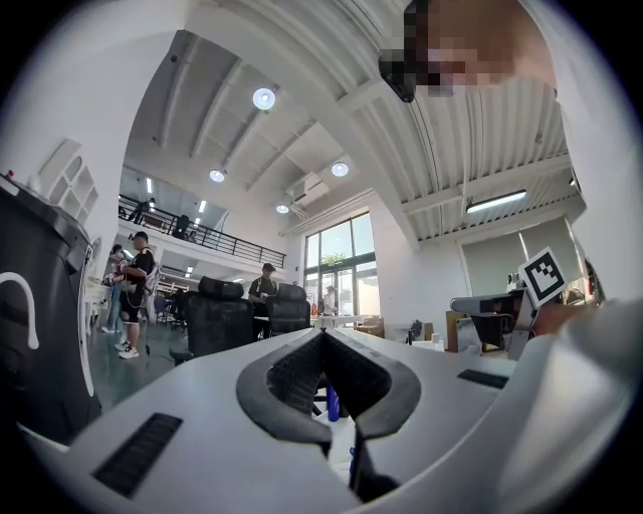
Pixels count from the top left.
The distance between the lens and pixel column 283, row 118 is 364 centimeters.
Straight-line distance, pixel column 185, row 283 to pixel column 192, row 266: 70 centimeters.
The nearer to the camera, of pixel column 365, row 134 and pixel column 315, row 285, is pixel column 365, row 134.
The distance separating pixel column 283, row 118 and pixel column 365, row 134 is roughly 395 centimeters.
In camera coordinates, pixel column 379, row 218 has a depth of 479 centimeters.
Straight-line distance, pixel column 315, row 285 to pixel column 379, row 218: 348 centimeters.
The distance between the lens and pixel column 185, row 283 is 448 centimeters.
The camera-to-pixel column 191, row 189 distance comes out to 426 centimeters.
